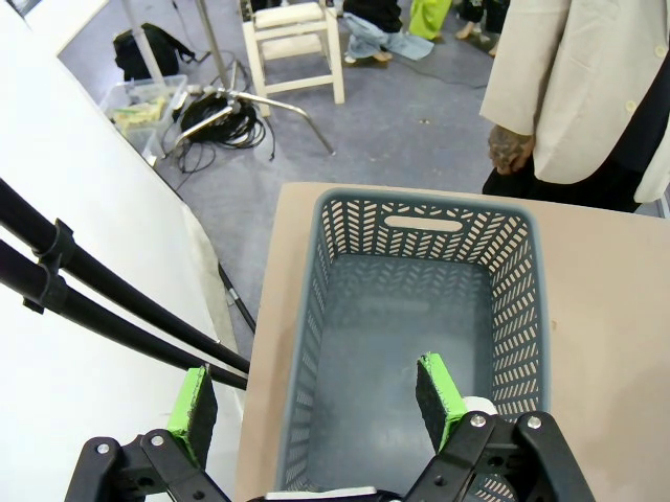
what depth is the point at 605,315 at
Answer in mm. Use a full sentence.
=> The point at 605,315 appears at a camera distance of 430 mm.
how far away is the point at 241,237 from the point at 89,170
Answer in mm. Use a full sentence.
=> The point at 241,237 lies at a distance from the point at 89,170 of about 718 mm.
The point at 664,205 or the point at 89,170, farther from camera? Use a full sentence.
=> Comparing the point at 664,205 with the point at 89,170, the object at greater depth is the point at 664,205.
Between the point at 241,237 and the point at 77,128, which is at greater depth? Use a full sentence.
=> Between the point at 241,237 and the point at 77,128, the greater distance from the camera belongs to the point at 241,237.
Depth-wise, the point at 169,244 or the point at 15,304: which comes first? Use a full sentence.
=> Of the point at 169,244 and the point at 15,304, the shallower in depth is the point at 15,304.
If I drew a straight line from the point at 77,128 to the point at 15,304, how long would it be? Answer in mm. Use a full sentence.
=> The straight-line distance between the point at 77,128 and the point at 15,304 is 655 mm.
